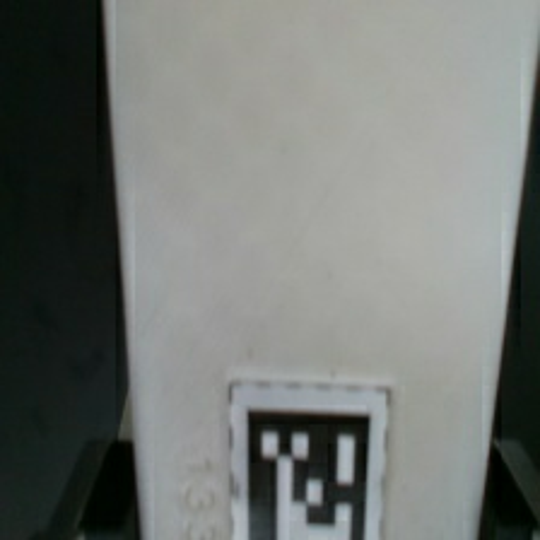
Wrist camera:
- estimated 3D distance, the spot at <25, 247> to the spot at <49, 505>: 0.098 m
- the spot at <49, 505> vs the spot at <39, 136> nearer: the spot at <39, 136>
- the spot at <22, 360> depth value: 0.227 m
